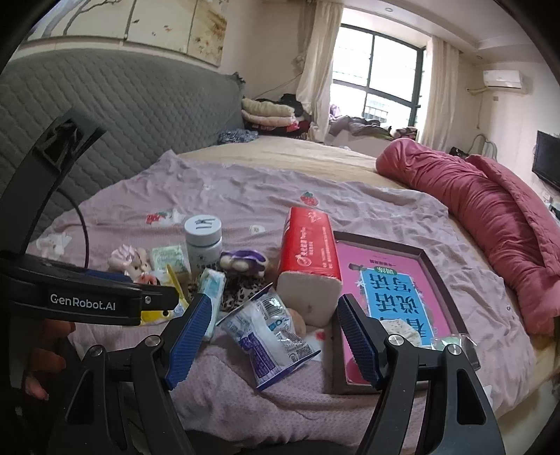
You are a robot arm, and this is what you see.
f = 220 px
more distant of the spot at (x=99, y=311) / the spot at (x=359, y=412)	spot at (x=359, y=412)
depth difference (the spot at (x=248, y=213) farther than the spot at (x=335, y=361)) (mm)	302
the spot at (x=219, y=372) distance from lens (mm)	199
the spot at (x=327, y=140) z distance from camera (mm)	2664
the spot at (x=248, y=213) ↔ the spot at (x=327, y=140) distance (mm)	2618
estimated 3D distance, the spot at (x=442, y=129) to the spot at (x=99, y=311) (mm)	3623
